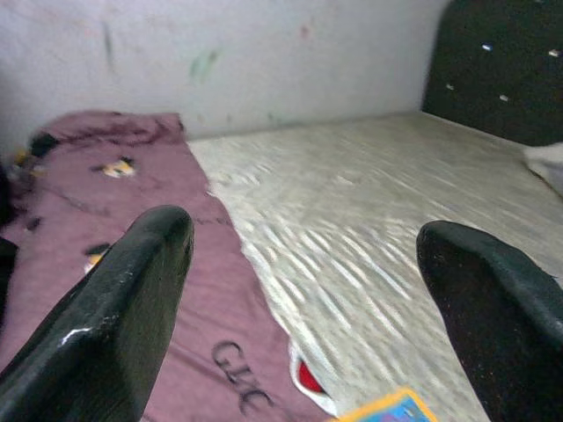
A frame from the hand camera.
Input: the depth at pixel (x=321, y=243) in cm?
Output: 81.8
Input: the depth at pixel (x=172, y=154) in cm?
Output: 118.2
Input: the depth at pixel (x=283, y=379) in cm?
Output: 49.1
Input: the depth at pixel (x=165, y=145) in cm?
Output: 122.5
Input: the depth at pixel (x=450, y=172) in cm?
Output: 119.0
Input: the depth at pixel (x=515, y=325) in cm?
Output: 6.3
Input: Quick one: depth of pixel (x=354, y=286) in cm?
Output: 69.7
